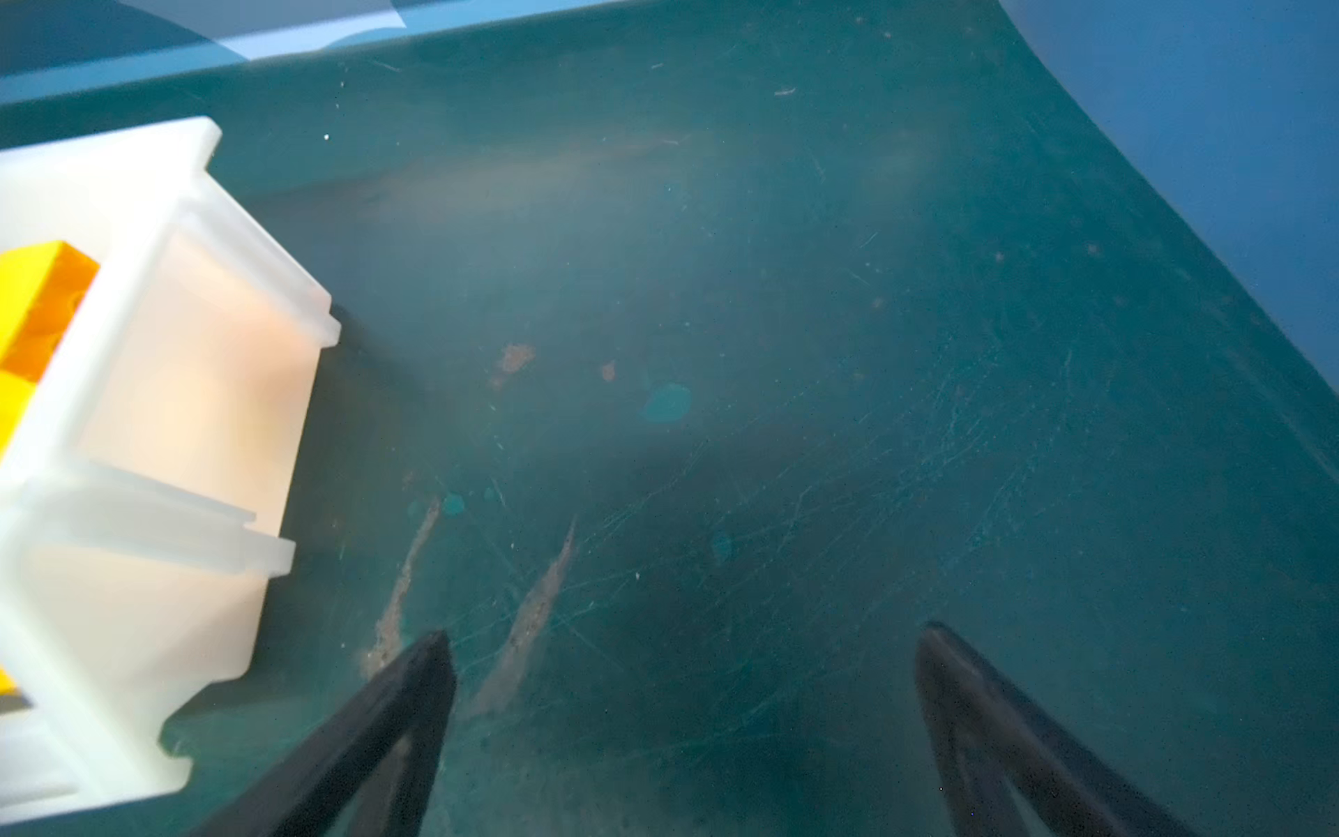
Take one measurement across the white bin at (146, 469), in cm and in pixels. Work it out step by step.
Actual span ~ 18.7 cm
Edge pixels: (169, 122), (169, 791)
Apparent span = 791 - 122 = 669 px
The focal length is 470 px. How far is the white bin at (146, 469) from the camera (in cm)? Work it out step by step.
Distance = focal length * actual span / apparent span = 470 * 18.7 / 669 = 13.1 cm
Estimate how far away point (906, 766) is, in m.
0.129
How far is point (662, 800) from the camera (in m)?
0.129
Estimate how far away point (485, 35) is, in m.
0.321
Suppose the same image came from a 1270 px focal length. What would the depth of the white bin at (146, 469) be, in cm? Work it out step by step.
Distance = focal length * actual span / apparent span = 1270 * 18.7 / 669 = 35.5 cm
